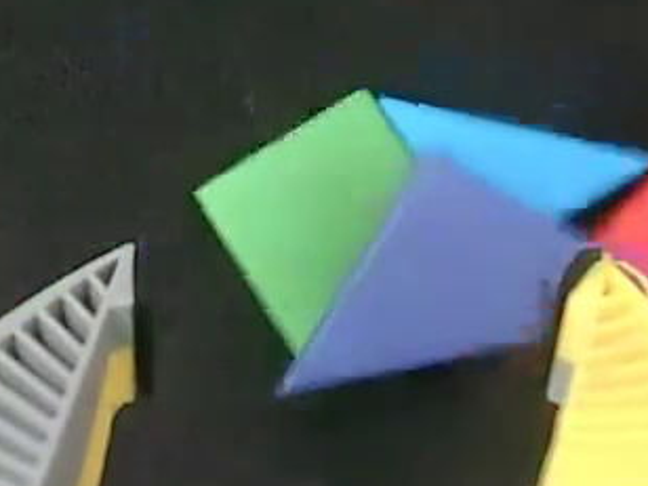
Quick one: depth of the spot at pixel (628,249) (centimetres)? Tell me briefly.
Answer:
In camera coordinates, the spot at pixel (628,249) has a depth of 17.0 centimetres.
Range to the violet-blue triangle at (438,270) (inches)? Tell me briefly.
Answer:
Looking through the camera, the violet-blue triangle at (438,270) is about 6.1 inches away.
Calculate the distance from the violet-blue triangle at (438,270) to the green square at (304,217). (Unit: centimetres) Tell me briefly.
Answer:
The distance from the violet-blue triangle at (438,270) to the green square at (304,217) is 2.5 centimetres.
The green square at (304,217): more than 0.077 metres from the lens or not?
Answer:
Yes.
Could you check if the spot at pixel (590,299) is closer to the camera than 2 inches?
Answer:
No.
